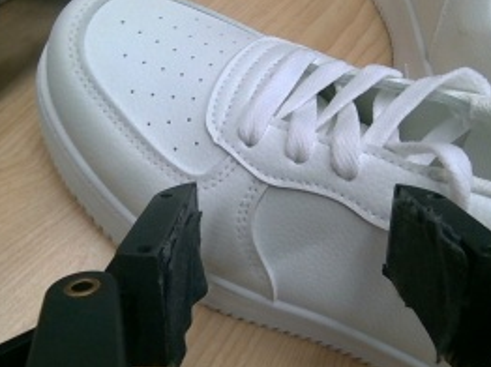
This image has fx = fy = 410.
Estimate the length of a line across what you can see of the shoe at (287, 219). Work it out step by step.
Real span ≈ 10.4 cm
Endpoints: (246, 319), (351, 67)
Apparent span = √((351 − 246)² + (319 − 67)²) = 273 px
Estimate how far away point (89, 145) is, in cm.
14.5
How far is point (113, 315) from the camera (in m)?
0.063
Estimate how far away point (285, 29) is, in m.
0.257
